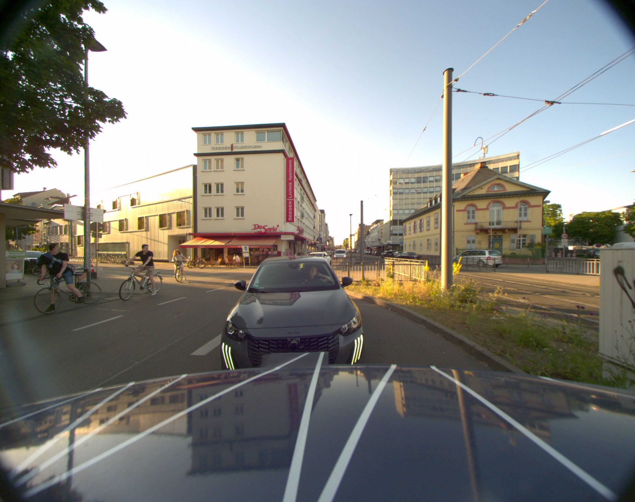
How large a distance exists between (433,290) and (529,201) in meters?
31.7

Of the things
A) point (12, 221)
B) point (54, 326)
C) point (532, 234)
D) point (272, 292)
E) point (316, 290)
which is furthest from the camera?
point (532, 234)

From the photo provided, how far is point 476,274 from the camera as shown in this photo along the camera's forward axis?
14673 millimetres

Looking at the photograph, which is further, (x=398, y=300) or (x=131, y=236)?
(x=131, y=236)

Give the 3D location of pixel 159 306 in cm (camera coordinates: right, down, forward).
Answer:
(-500, 166, 699)

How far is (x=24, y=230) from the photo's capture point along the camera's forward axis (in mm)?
13495

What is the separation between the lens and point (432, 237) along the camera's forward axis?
3985 cm

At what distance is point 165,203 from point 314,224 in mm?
37316

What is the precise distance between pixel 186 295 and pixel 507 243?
3688 cm

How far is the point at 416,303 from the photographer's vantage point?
642 centimetres

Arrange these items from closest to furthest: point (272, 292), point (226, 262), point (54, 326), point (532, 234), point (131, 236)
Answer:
1. point (272, 292)
2. point (54, 326)
3. point (226, 262)
4. point (532, 234)
5. point (131, 236)

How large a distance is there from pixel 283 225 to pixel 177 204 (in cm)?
1407

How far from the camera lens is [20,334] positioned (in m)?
4.87

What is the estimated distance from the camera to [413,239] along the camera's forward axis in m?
49.7

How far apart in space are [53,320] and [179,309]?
296 centimetres

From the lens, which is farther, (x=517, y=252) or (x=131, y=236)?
(x=131, y=236)

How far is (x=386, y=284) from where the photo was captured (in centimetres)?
814

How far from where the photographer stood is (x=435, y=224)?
38578 mm

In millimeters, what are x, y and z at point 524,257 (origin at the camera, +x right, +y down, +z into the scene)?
(22116, 421, 24010)

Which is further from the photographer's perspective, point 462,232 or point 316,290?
point 462,232

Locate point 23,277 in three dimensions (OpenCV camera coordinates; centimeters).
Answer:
(-1300, 108, 984)

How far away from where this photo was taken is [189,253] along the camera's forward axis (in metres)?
27.0

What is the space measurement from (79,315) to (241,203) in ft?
68.9
